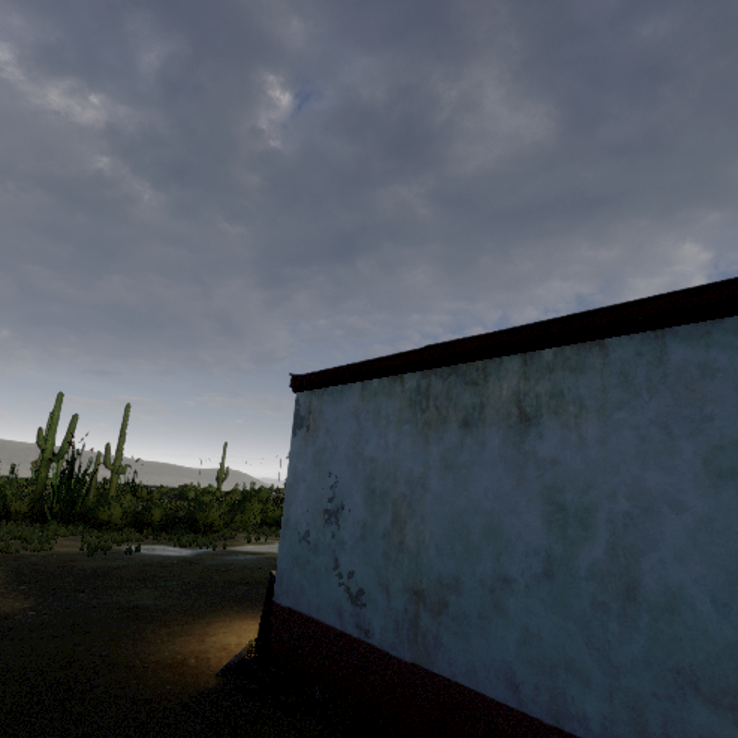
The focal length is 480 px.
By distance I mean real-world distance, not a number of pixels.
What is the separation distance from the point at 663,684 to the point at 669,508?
47.8 inches

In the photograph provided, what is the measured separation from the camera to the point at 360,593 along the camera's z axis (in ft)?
18.9

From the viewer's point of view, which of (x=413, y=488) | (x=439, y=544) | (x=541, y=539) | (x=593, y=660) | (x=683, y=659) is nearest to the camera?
(x=683, y=659)

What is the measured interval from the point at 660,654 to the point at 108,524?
2758cm

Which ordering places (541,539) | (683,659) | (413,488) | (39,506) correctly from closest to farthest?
(683,659) < (541,539) < (413,488) < (39,506)

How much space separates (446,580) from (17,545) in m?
21.8

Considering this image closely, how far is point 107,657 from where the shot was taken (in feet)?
22.3

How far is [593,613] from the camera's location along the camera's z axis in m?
3.69

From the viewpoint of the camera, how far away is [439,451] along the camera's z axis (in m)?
5.27

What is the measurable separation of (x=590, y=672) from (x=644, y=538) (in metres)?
1.14

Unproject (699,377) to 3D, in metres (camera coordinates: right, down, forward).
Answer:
(2.47, 0.07, 3.49)

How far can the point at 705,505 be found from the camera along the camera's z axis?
329 centimetres

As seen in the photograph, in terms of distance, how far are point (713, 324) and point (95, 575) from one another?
1590 cm

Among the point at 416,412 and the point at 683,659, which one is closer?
the point at 683,659

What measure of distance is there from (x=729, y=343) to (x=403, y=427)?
11.0ft

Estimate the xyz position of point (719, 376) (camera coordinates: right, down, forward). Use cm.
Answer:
(255, 6, 340)

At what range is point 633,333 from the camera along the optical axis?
391 cm

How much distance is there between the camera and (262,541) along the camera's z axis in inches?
1022

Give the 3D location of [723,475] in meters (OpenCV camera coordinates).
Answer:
(2.48, 0.75, 3.25)

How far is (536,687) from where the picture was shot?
12.8 feet

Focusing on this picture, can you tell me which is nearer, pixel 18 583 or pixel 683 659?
pixel 683 659

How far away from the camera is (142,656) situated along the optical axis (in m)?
6.97

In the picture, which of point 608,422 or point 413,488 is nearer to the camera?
point 608,422
